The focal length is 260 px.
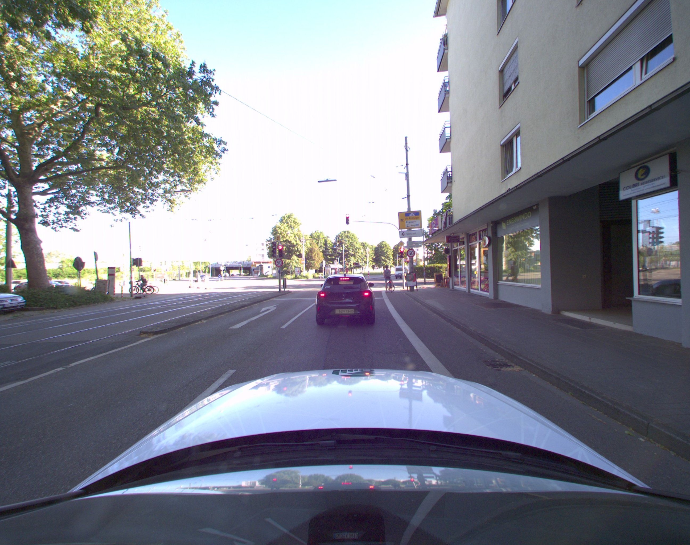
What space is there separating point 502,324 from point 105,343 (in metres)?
9.06

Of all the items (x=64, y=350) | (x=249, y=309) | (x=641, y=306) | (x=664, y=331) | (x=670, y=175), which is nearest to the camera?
(x=670, y=175)

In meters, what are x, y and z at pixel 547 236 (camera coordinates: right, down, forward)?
(5.45, -0.94, 7.10)

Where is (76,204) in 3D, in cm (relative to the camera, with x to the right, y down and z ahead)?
(-1923, -464, 1815)

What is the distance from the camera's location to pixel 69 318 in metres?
9.43

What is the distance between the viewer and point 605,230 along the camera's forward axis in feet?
23.3

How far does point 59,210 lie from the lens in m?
17.8

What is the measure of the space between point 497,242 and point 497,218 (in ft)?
3.24

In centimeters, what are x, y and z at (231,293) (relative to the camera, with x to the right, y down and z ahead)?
(-934, 173, 2030)

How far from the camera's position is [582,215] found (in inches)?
274

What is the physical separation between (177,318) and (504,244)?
12145 mm

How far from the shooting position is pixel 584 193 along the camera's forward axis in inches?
273

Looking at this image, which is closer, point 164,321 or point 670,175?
point 670,175

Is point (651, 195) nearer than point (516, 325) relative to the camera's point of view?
Yes

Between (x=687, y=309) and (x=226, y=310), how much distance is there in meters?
11.4

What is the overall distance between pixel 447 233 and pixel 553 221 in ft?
22.4

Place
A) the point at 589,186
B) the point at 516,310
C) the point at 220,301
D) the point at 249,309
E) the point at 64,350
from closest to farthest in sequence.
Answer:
the point at 64,350, the point at 589,186, the point at 516,310, the point at 249,309, the point at 220,301

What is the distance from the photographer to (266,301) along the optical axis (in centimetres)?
1310

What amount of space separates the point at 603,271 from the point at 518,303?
2443 mm

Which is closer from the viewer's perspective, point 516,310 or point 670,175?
point 670,175

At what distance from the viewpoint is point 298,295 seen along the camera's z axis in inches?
655

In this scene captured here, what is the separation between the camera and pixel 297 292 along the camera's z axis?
61.0 ft

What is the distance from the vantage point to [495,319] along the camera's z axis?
6.79 m
